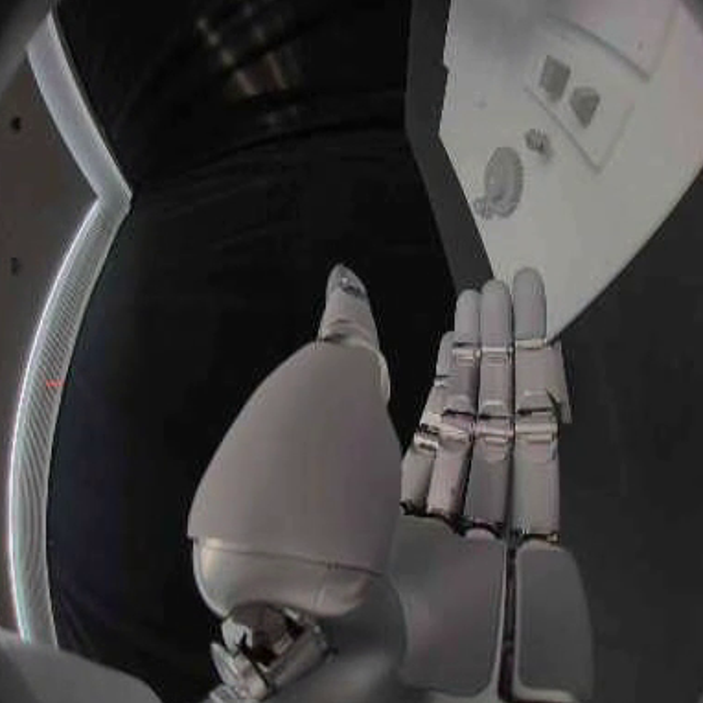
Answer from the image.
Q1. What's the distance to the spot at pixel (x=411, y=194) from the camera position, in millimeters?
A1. 1054 mm

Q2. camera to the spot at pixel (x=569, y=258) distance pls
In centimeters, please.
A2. 15 cm

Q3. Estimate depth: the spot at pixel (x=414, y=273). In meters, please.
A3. 0.91 m

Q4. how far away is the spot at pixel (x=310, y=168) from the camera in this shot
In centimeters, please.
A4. 118 cm

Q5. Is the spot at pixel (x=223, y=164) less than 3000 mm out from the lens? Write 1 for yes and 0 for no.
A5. 1

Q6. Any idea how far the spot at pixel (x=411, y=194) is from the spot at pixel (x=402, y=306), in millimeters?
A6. 501 mm

